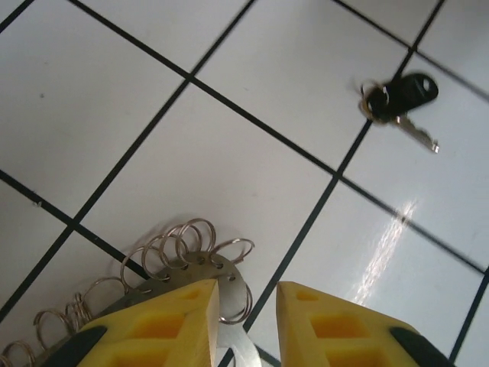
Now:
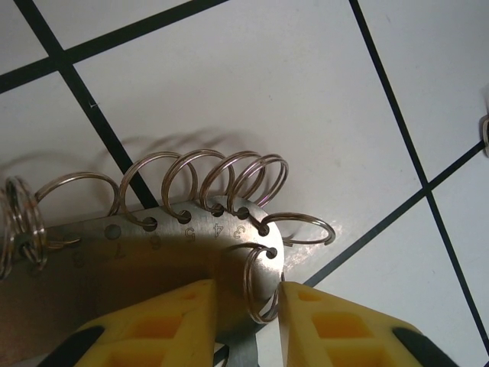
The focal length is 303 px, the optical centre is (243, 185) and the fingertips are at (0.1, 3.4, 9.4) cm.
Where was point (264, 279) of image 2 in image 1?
[230, 296]
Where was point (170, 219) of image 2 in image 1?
[157, 283]
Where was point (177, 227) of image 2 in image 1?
[162, 286]
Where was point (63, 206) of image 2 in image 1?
[99, 301]
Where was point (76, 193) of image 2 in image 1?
[103, 291]
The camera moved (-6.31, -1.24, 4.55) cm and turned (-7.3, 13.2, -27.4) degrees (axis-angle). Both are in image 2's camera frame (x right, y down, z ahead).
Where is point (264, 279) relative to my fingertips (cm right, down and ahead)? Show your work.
Match in image 1: (230, 296)
Lens distortion: small
Corrected for the turn = (230, 296) rotated by (7.3, -13.2, 27.4) degrees = (120, 225)
Shift in x = 120 − 264 = -144 px
Pixels from centre = 120 − 243 = -123 px
Depth = (focal length × move right − pixels from centre × move ahead) / shift = (303 × (-6.31) − (-123) × 4.55) / (-144) = (-1911.93 − (-559.65)) / (-144) = -1352.28 / (-144) = 9.4 cm
Right of the camera = (x − centre x) × depth / focal length = (264 − 243) × 9.4 / 303 = 0.7 cm
Down from the camera = (y − centre y) × depth / focal length = (279 − 185) × 9.4 / 303 = 2.9 cm
From the fingertips = (right, down, depth) − fingertips = (0.7, 2.9, 9.4) − (0.1, 3.4, 9.4) = (0.6, -0.5, 0.0) cm
Between the fingers? yes
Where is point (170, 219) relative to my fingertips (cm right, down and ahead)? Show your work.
Match in image 1: (157, 283)
Lens distortion: small
Corrected for the turn = (157, 283) rotated by (7.3, -13.2, 27.4) degrees = (49, 180)
Shift in x = 49 − 170 = -121 px
Pixels from centre = 49 − 243 = -194 px
Depth = (focal length × move right − pixels from centre × move ahead) / shift = (303 × (-6.31) − (-194) × 4.55) / (-121) = (-1911.93 − (-882.7)) / (-121) = -1029.23 / (-121) = 8.5 cm
Right of the camera = (x − centre x) × depth / focal length = (170 − 243) × 8.5 / 303 = -2.0 cm
Down from the camera = (y − centre y) × depth / focal length = (219 − 185) × 8.5 / 303 = 1.0 cm
From the fingertips = (right, down, depth) − fingertips = (-2.0, 1.0, 8.5) − (0.1, 3.4, 9.4) = (-2.1, -2.4, -0.9) cm
Between the fingers? no
